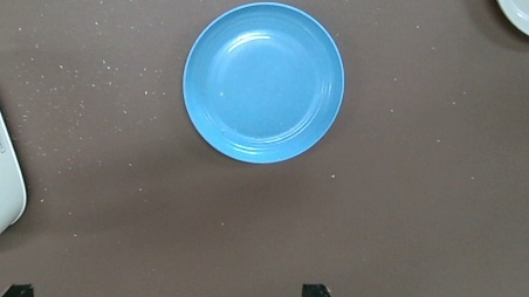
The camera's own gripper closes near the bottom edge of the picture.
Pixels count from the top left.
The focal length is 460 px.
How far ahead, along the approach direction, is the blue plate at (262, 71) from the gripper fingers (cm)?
About 41.3 cm
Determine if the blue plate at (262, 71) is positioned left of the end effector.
No
